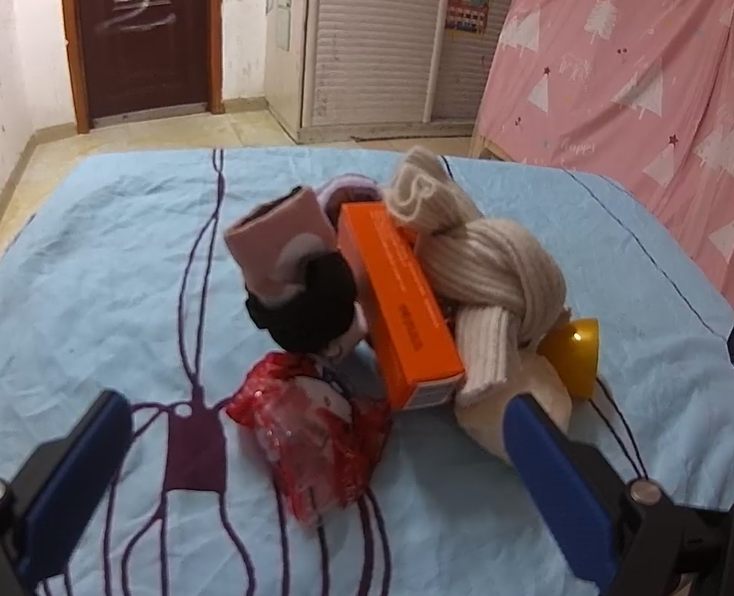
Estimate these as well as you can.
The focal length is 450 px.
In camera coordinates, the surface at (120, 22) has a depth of 1830 millimeters.
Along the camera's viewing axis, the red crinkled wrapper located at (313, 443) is 155 millimeters out.
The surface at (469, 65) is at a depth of 2335 millimeters.
